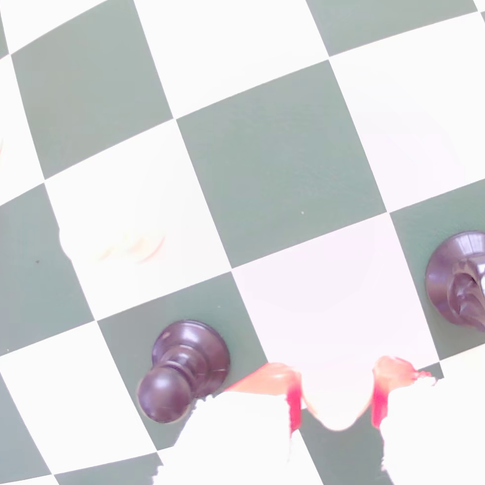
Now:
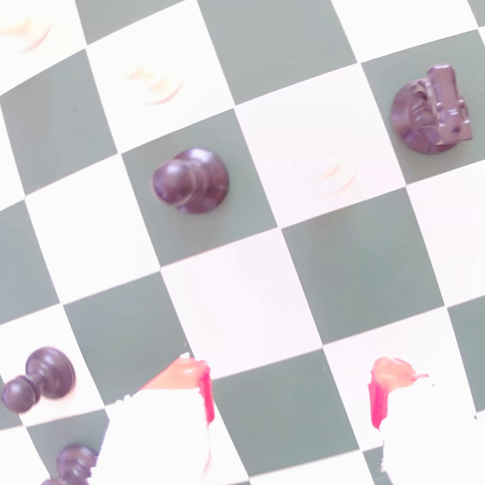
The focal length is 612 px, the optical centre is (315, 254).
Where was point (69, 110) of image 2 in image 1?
[33, 263]
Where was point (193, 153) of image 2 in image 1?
[188, 333]
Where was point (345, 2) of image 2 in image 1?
[371, 131]
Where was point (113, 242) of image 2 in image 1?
[103, 418]
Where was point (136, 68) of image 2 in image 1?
[105, 251]
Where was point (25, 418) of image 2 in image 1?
out of view
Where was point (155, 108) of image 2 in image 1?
[135, 269]
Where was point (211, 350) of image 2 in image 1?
out of view
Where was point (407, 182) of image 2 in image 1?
[444, 357]
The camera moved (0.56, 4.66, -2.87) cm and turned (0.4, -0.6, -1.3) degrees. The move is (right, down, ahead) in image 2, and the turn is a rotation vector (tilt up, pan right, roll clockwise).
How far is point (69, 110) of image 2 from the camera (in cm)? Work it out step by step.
Same point in image 1: (33, 263)
Lens distortion: too large to triangulate
Depth: about 17.0 cm
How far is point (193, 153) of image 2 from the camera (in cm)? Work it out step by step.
Same point in image 1: (188, 333)
Lens distortion: small
Without the rotation = (188, 333) rotated by (-0.4, 0.6, 1.3) degrees = (193, 334)
Shift in y = 334 - 153 = 181 px
Pixels from centre = 334 - 254 = 80 px
Depth = (focal length * move down - pixels from centre * move ahead) / shift = (612 * 4.66 - 80 * (-2.87)) / 181 = (2851.92 - (-229.6)) / 181 = 3081.52 / 181 = 17.0 cm
